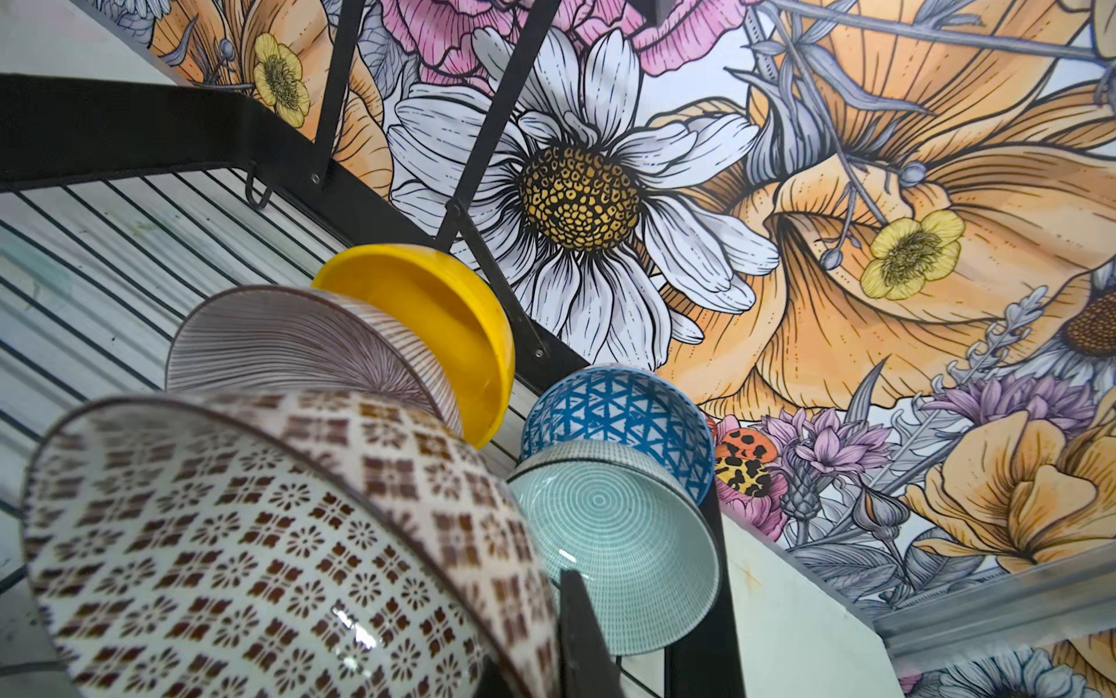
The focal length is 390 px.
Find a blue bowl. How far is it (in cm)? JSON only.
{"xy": [610, 403], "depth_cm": 25.9}
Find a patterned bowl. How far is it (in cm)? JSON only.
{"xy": [230, 546], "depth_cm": 10.3}
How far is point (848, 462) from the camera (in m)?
0.380
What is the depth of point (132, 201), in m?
0.239
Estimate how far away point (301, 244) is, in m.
0.282
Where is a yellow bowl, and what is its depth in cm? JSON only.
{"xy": [412, 280], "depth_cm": 18.2}
